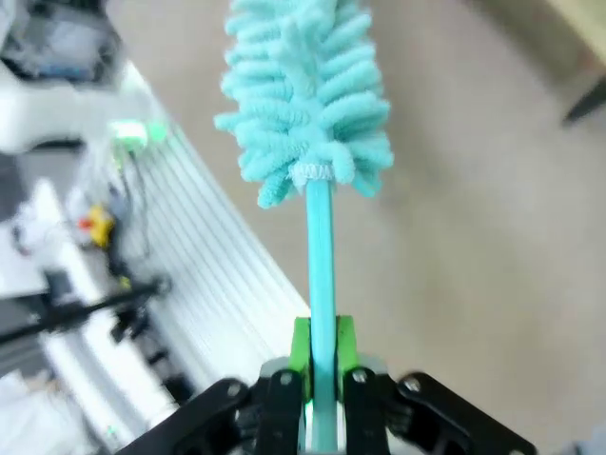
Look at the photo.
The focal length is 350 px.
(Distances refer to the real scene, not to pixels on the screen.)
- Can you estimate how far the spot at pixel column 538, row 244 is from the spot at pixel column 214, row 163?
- Approximately 45.4cm
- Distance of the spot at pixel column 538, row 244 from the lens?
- Approximately 31.0cm
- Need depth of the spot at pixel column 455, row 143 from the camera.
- Approximately 34.3cm
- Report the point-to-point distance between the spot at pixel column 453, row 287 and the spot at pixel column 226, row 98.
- Approximately 40.5cm
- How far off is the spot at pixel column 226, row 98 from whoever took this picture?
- Approximately 48.9cm
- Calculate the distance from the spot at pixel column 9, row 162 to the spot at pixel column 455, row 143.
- Approximately 305.4cm
